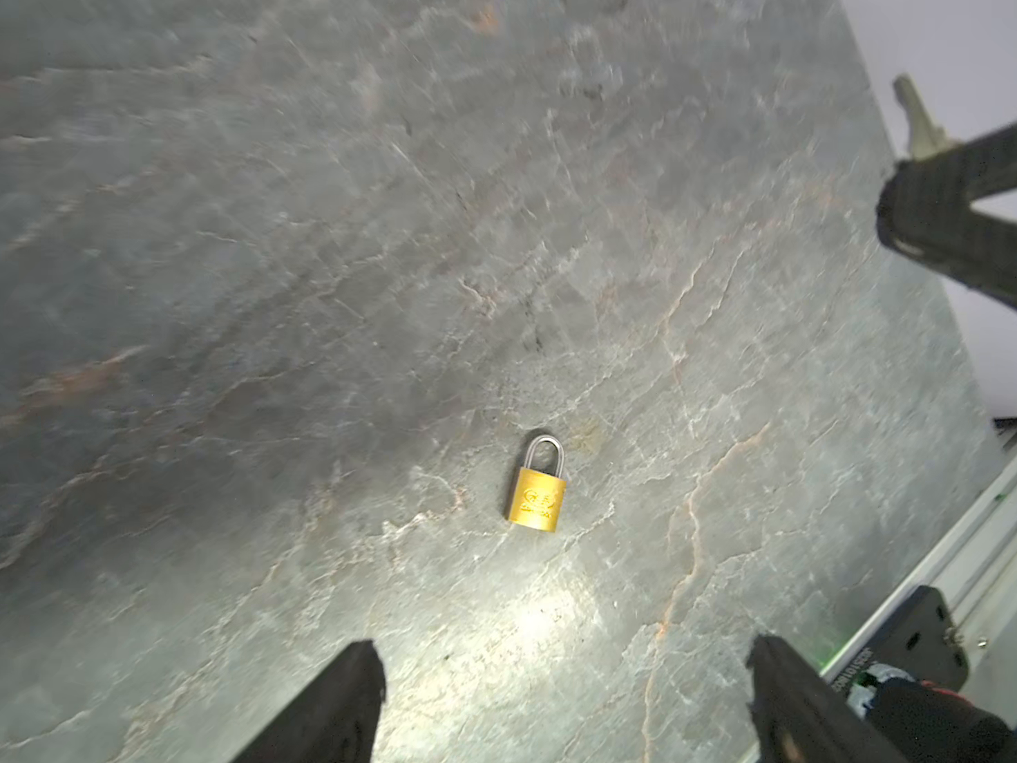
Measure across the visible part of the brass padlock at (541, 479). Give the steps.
Real size ≈ 4.4 cm
Edges: (530, 527), (552, 436)
Size in the image = √((552 − 530)² + (527 − 436)²) = 94 px
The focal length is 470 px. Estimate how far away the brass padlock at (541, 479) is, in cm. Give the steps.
Distance = focal length × real size ÷ size in the image = 470 × 4.4 ÷ 94 = 22.0 cm
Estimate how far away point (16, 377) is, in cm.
16.3
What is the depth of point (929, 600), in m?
0.327
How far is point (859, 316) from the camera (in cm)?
33.9
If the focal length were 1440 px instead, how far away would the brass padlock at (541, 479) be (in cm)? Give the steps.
Distance = focal length × real size ÷ size in the image = 1440 × 4.4 ÷ 94 = 67.4 cm
